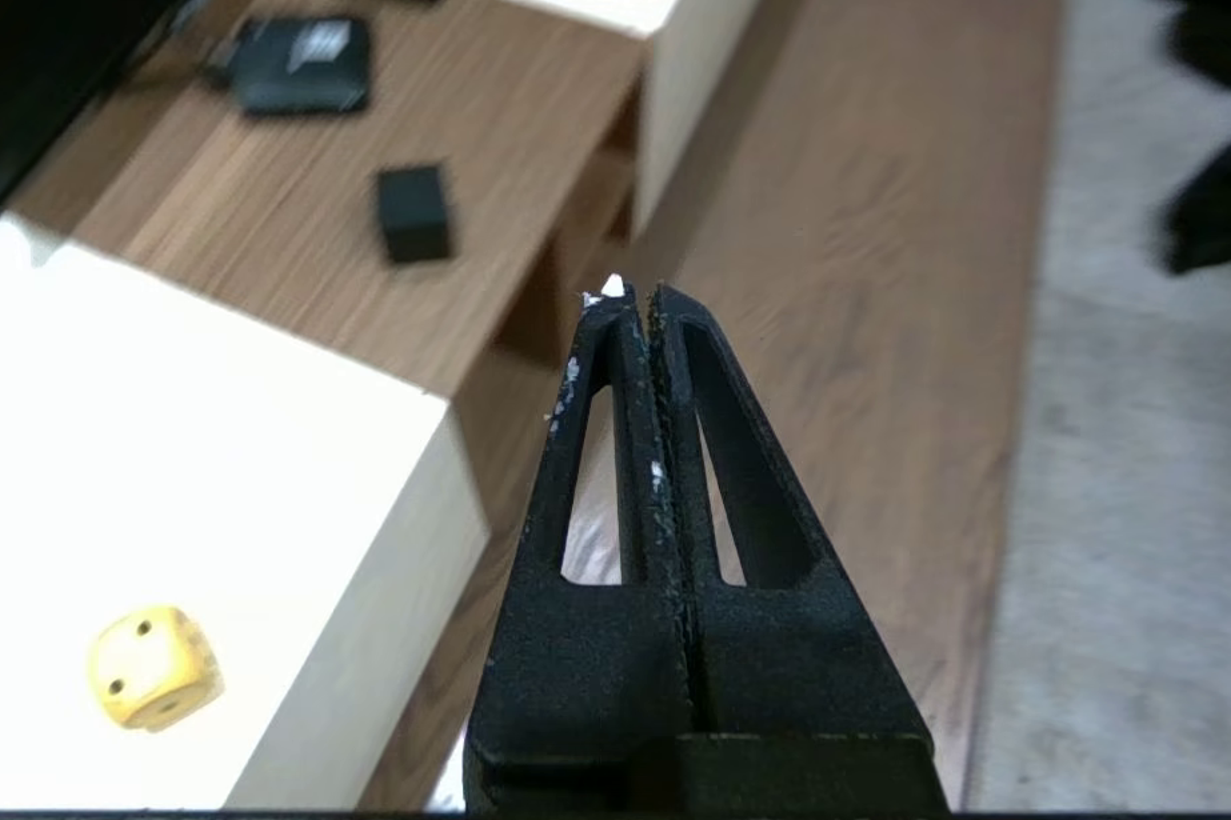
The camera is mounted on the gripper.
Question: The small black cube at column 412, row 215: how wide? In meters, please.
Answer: 0.045

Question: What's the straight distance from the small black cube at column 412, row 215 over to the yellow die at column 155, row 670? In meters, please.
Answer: 0.289

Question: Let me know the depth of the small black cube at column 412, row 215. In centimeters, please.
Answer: 54.3

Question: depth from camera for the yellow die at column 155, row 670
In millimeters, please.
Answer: 439

